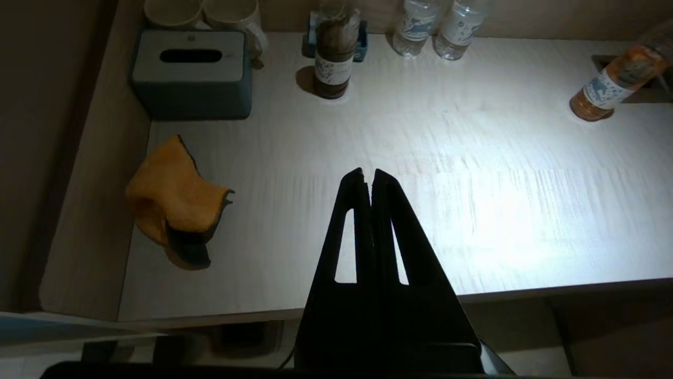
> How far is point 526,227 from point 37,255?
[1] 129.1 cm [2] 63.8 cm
2
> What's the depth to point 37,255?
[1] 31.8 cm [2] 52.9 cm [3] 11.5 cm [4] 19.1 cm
1
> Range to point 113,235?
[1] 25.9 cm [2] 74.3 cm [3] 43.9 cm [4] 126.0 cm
3
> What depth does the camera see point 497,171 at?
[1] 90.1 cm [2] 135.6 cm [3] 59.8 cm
3
